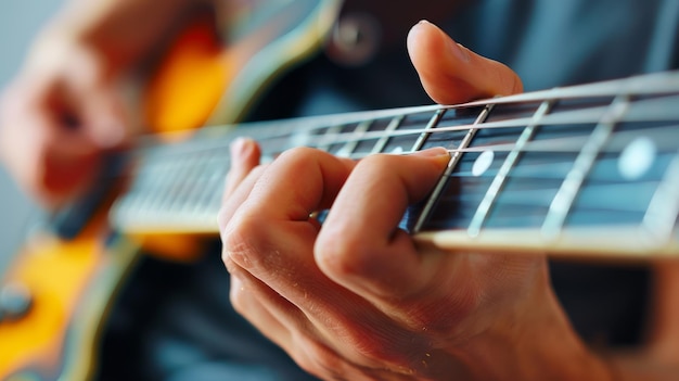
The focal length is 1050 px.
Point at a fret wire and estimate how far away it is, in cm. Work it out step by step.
Pixel: (581, 168)
Opposite edges: (543, 236), (623, 96)
Span in pixels = sqrt((623 - 543)^2 + (236 - 96)^2) = 161 px
True span ≈ 4.6 cm
Distance = focal length * true span / span in pixels = 1050 * 4.6 / 161 = 30.0 cm
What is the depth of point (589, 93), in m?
0.32
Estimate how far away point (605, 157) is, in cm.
29.7
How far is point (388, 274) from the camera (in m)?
0.32
